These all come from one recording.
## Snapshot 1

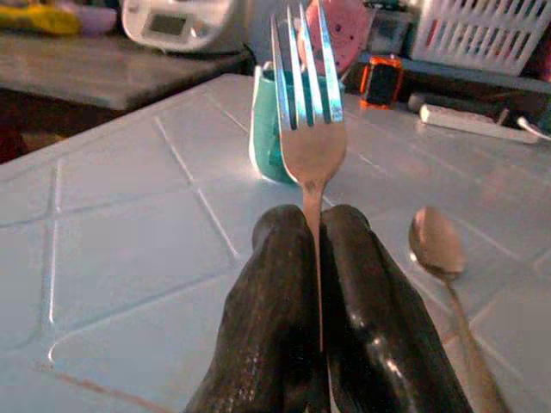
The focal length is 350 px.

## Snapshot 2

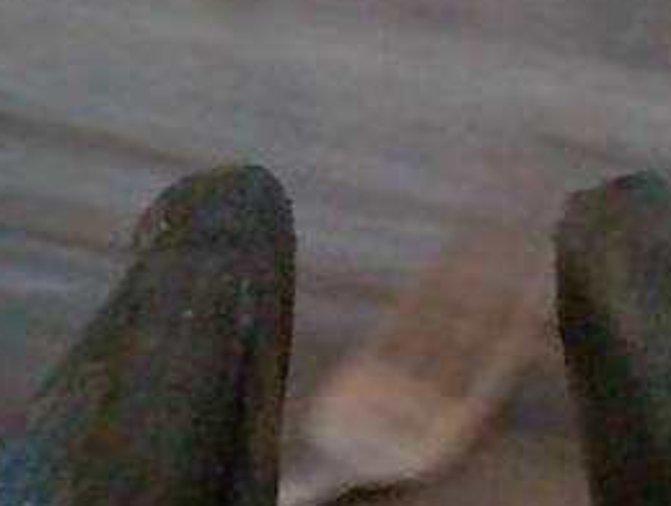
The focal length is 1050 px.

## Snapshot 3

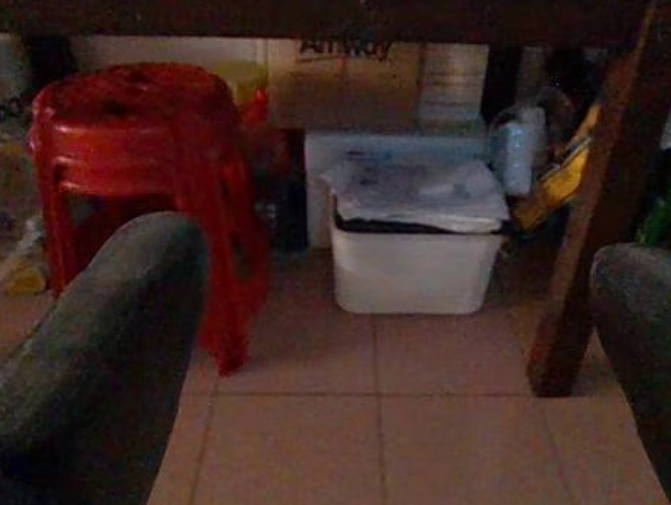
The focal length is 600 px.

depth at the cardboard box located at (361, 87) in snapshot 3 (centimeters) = 115
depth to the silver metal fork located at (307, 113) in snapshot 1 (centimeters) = 12
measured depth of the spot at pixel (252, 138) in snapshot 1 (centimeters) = 31
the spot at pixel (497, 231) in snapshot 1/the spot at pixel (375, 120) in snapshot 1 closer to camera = spot at pixel (497, 231) in snapshot 1
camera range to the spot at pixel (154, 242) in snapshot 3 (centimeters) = 9
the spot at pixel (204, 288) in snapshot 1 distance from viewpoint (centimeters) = 19
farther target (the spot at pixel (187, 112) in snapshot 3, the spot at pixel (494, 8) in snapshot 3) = spot at pixel (187, 112) in snapshot 3
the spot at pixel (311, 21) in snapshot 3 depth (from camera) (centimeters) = 65
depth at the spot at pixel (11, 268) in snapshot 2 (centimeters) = 18
